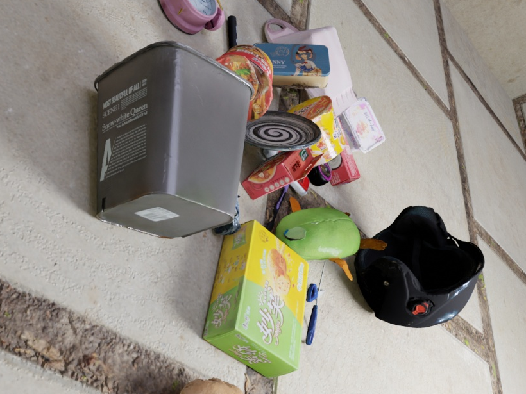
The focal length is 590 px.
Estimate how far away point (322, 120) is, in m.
1.23
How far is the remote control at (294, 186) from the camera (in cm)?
123.4
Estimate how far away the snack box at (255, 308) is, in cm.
97.4
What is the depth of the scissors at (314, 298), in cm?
110.2
